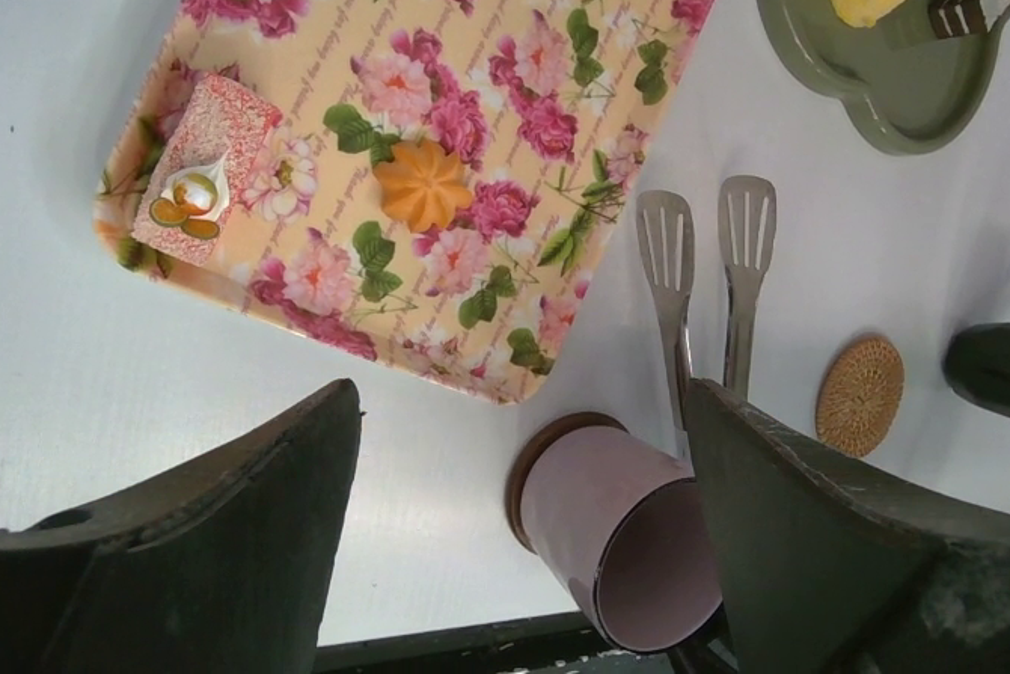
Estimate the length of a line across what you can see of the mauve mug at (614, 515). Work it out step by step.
Real span ≈ 12.5 cm
Endpoints: (542, 432), (706, 621)
Span in the image = √((706 − 542)² + (621 − 432)²) = 250 px
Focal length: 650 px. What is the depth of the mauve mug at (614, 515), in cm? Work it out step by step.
Depth = focal length × real span ÷ span in the image = 650 × 12.5 ÷ 250 = 32.5 cm
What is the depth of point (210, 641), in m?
0.078
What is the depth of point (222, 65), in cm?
25.3
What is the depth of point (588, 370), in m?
0.371
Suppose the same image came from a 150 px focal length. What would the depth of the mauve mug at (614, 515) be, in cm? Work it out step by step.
Depth = focal length × real span ÷ span in the image = 150 × 12.5 ÷ 250 = 7.5 cm
